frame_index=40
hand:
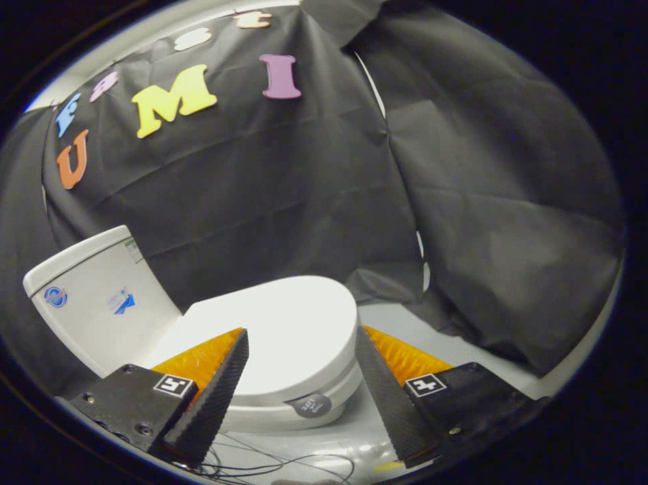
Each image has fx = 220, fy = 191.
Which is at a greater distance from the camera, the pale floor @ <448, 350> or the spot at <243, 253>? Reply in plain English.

That's the spot at <243, 253>.

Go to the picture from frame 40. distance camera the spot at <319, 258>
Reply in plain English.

About 105.4 centimeters.

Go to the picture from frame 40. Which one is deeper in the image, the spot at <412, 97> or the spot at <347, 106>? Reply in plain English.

The spot at <347, 106> lies farther out.

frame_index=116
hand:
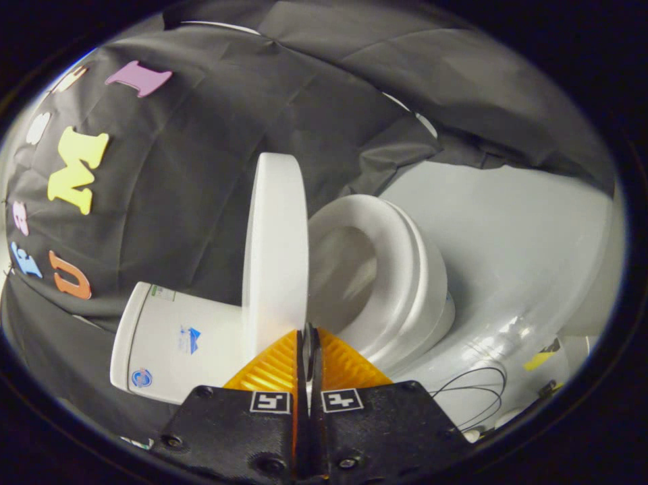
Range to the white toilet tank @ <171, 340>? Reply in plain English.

Close to 33.9 centimeters.

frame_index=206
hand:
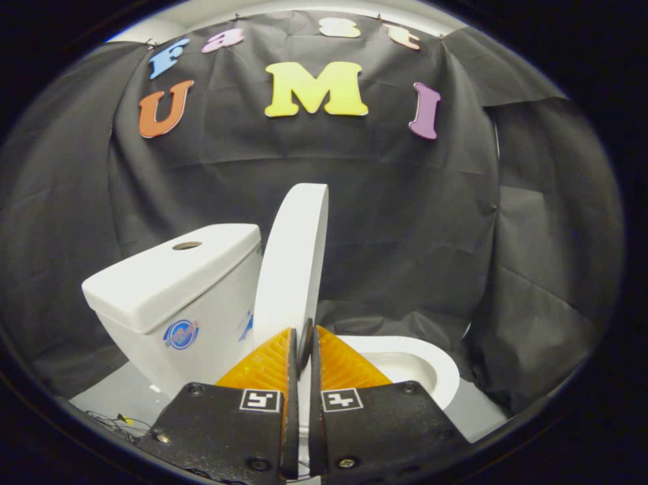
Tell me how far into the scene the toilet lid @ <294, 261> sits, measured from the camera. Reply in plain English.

The toilet lid @ <294, 261> sits about 14.5 centimeters away.

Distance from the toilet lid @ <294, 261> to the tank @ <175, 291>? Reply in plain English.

About 13.7 centimeters.

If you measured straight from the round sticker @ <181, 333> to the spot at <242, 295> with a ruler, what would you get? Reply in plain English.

~17.3 centimeters

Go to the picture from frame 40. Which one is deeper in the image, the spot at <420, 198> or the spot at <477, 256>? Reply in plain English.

I'd go with the spot at <420, 198>.

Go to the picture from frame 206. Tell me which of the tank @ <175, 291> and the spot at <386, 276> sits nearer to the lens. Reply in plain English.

The tank @ <175, 291>, I think.

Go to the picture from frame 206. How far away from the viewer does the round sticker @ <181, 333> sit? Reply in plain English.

17.5 centimeters from the camera.

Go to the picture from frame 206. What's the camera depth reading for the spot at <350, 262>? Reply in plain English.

Estimated at 99.9 centimeters.

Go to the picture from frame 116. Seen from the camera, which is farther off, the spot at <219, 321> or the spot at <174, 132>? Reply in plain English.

The spot at <174, 132>, it's more distant.

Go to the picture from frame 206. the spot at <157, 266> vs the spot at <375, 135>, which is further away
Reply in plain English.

Farther: the spot at <375, 135>

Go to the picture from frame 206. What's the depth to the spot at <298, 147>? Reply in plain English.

Estimated at 77.3 centimeters.

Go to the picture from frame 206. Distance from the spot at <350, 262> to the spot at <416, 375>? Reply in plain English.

Best guess: 66.0 centimeters.

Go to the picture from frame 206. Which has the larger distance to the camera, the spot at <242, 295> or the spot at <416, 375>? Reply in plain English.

The spot at <416, 375> is the farther one.

